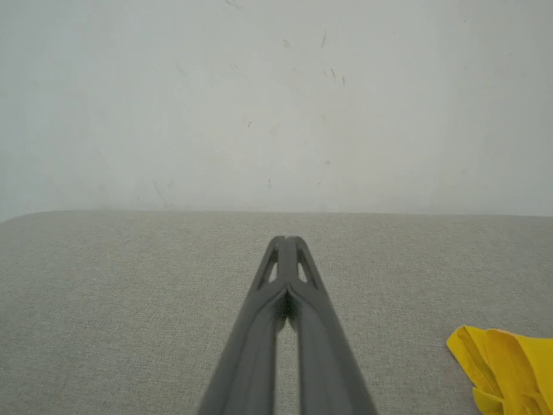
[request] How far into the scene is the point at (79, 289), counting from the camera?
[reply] 34.1 cm
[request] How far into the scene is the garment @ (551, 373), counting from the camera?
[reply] 17.5 cm
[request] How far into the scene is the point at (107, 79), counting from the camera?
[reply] 58.0 cm
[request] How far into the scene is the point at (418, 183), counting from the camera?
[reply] 58.6 cm
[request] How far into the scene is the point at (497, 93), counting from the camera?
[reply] 47.6 cm
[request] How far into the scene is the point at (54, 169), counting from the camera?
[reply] 72.6 cm
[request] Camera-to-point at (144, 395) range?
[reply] 23.0 cm
